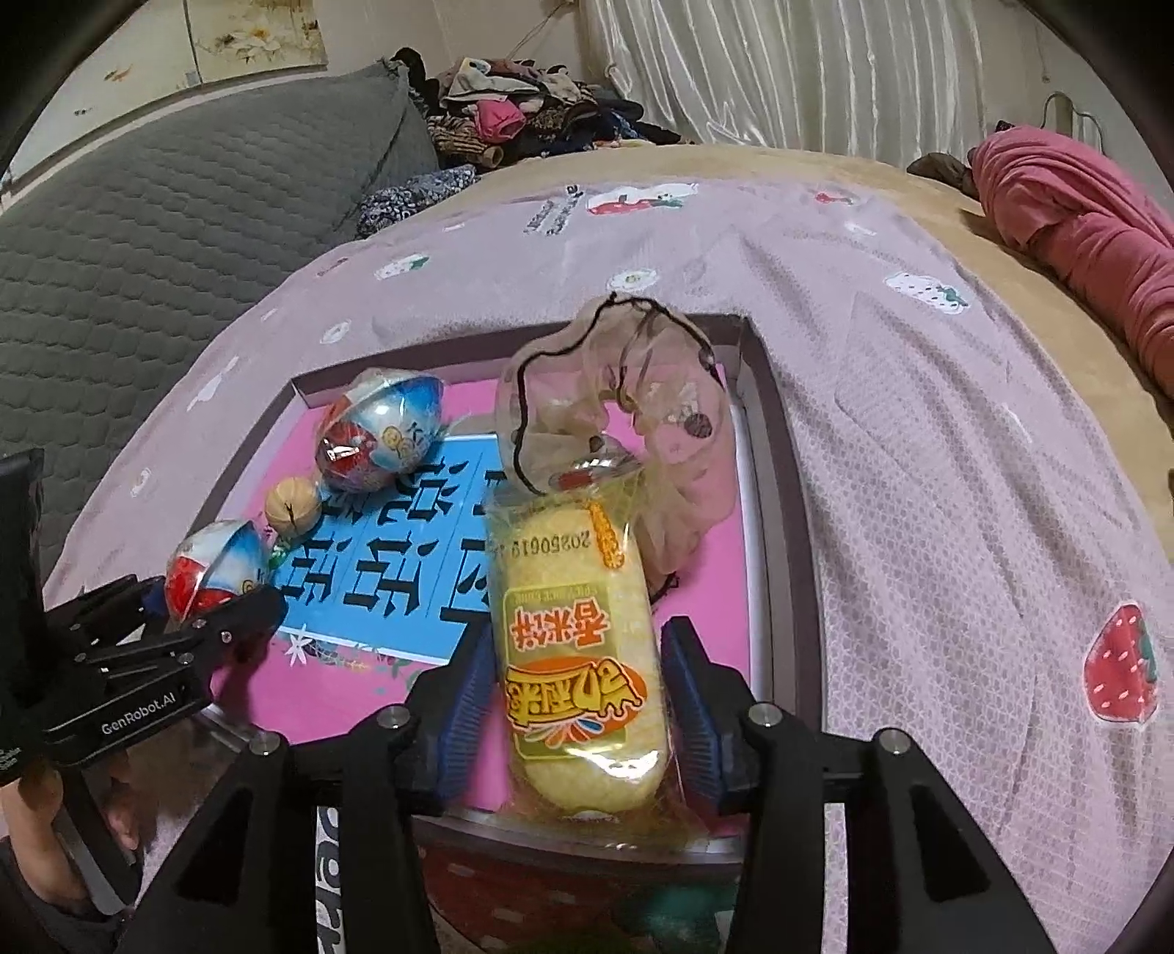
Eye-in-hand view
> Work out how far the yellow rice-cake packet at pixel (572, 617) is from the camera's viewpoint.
That's 10.7 cm.
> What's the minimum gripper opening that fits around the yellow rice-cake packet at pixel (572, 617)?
About 3.9 cm, judging by the image.
